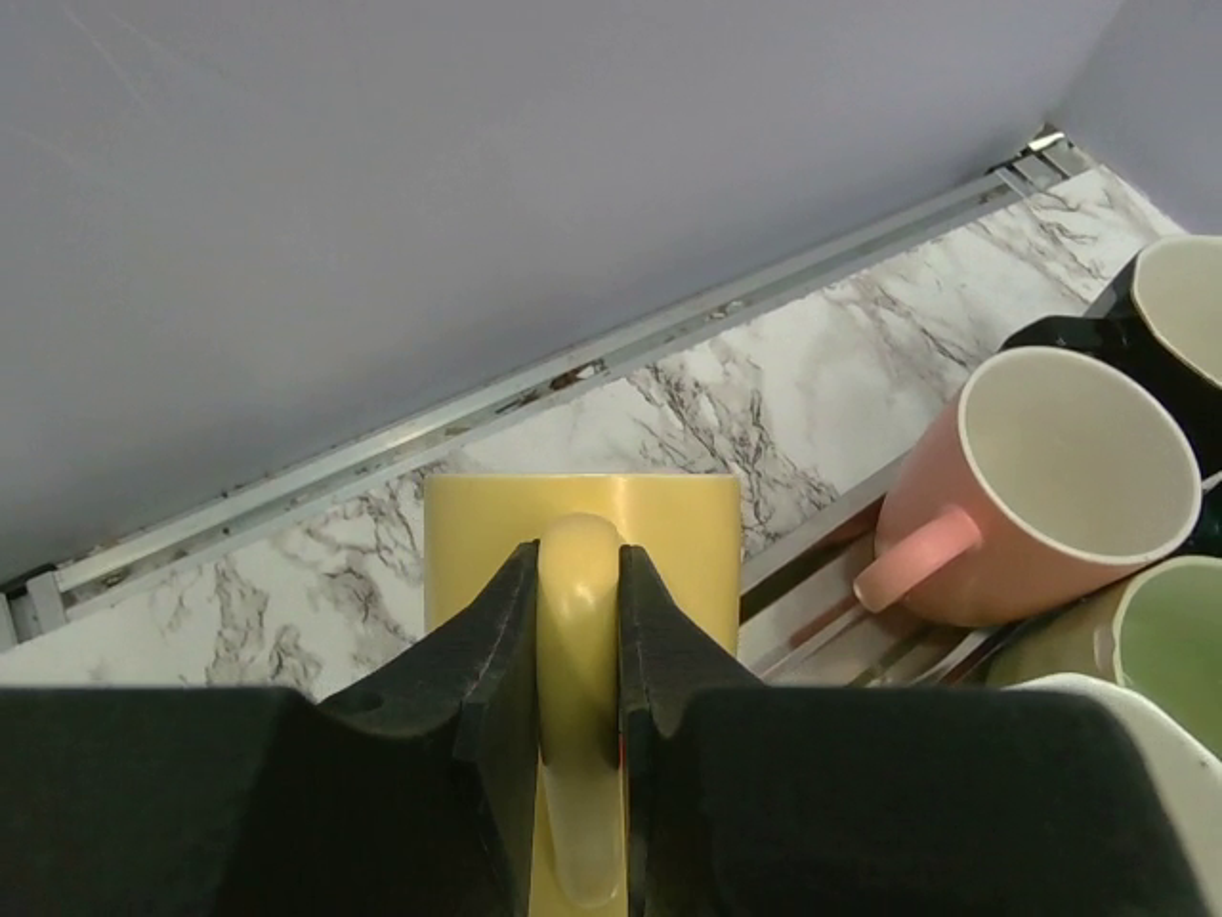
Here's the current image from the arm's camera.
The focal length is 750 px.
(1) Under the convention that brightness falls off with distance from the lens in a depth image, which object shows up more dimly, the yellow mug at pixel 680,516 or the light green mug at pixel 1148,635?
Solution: The light green mug
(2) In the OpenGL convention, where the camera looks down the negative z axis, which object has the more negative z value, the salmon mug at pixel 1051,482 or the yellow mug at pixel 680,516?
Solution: The salmon mug
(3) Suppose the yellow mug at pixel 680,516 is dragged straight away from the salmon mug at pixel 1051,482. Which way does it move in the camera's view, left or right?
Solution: Left
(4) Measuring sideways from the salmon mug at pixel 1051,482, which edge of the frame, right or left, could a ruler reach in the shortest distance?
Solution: Right
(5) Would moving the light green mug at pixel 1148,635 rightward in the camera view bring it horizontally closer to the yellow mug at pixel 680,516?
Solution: No
